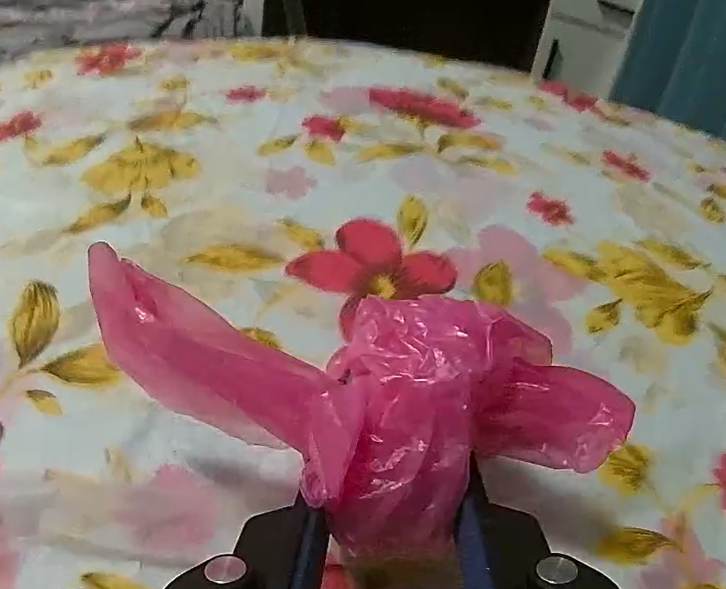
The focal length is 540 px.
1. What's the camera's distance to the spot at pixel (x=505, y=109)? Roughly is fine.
40 centimetres
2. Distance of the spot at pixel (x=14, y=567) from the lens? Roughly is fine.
11 centimetres
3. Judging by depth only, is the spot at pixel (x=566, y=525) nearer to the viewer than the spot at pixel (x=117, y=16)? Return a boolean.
True
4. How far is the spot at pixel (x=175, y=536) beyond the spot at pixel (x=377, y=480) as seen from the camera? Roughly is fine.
3 centimetres
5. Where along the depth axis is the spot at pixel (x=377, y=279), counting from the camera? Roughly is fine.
22 centimetres
